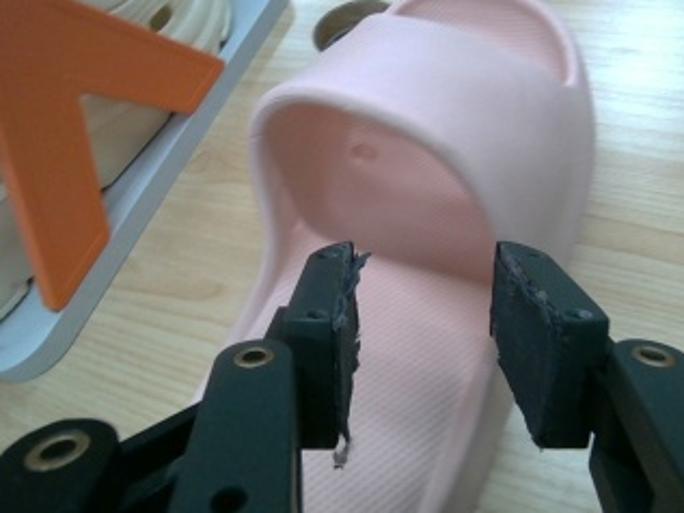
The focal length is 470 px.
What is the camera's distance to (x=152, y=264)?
21.6 cm

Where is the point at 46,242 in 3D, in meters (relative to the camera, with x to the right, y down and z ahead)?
(-0.110, -0.005, 0.186)

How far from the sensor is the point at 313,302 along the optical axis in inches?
3.13

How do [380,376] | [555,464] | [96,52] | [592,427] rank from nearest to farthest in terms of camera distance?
1. [592,427]
2. [555,464]
3. [380,376]
4. [96,52]

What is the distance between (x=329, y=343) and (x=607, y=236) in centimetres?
14.0

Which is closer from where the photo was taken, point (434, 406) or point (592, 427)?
point (592, 427)

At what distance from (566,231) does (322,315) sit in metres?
0.11

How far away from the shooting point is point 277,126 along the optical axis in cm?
13.9

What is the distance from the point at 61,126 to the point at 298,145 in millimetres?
92

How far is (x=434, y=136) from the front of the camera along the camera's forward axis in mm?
112

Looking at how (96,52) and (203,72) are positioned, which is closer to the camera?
(96,52)

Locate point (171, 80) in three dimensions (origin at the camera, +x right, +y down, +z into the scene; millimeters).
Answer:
(-77, -80, 222)

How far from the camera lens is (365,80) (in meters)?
0.12

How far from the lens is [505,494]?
0.14 m

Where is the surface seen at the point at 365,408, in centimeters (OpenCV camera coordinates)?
(0.8, 5.2, 16.2)

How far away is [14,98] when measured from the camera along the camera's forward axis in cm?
16.4

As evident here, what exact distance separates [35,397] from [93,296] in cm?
4.4

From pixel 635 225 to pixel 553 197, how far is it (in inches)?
2.49

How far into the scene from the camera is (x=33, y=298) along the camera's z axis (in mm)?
207

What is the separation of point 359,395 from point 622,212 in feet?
0.40

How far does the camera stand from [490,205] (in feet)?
0.34

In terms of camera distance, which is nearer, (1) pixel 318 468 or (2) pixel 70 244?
(1) pixel 318 468

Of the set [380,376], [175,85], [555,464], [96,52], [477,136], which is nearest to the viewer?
[477,136]
